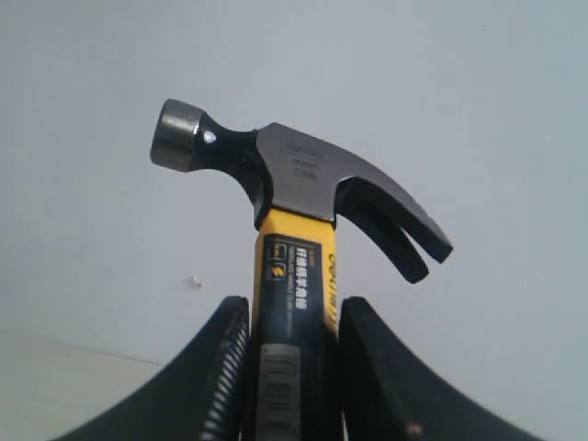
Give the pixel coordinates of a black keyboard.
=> not visible
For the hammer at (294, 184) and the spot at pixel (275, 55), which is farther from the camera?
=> the spot at pixel (275, 55)
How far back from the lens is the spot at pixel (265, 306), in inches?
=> 3.9 inches
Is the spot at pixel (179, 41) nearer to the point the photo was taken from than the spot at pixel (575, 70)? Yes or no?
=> no
